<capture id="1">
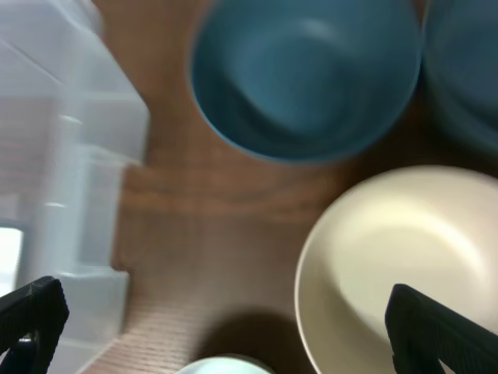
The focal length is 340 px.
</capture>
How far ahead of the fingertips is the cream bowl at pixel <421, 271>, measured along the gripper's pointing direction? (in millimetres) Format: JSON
{"estimate_mm": 139}
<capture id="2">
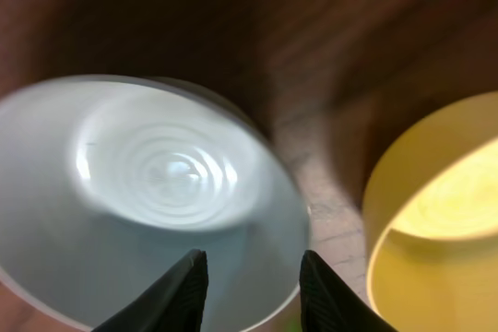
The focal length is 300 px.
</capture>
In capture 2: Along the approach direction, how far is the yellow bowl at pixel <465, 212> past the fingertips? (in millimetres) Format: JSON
{"estimate_mm": 52}
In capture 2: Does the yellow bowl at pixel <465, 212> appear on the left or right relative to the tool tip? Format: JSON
{"estimate": "right"}
